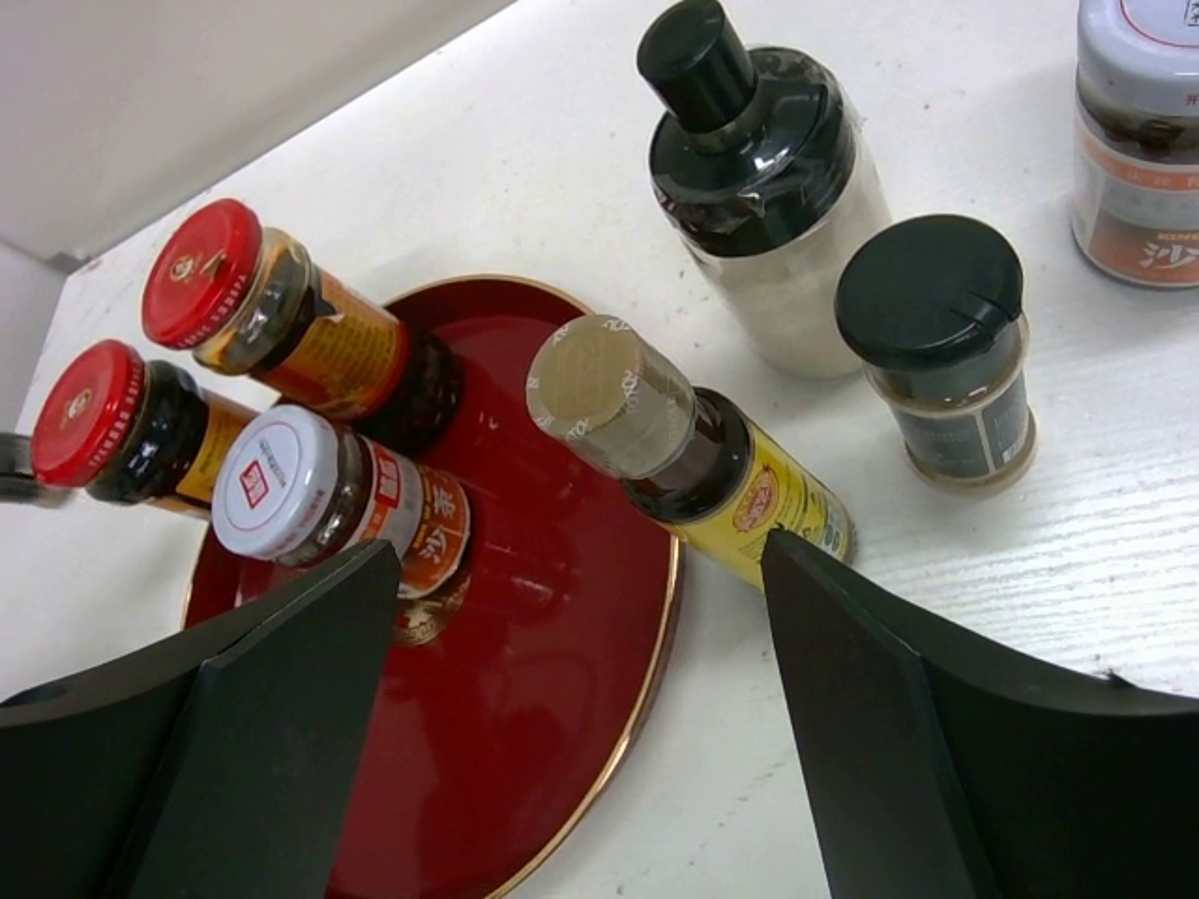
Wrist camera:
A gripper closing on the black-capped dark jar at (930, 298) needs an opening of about 41 millimeters.
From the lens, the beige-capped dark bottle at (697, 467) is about 172 millimeters away.
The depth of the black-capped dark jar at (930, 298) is 168 millimeters.
